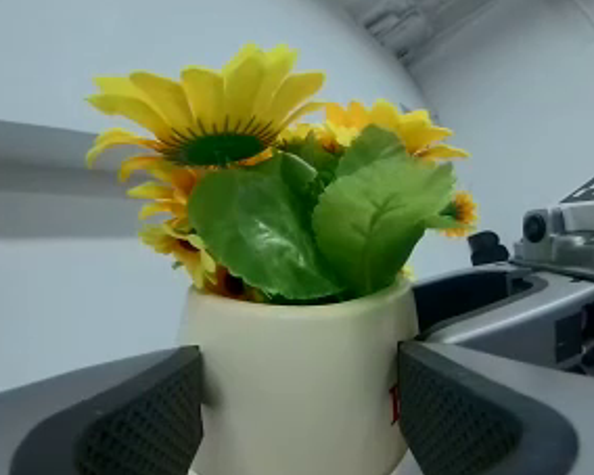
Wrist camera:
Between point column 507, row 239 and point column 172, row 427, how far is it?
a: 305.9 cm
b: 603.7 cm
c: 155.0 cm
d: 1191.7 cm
a: 305.9 cm
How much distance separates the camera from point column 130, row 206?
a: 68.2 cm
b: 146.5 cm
a: 68.2 cm
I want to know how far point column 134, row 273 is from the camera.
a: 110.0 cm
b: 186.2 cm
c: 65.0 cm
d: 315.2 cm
c: 65.0 cm
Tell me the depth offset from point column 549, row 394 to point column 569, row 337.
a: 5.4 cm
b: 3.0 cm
a: 5.4 cm
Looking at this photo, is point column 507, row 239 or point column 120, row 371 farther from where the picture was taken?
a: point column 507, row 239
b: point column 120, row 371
a: point column 507, row 239
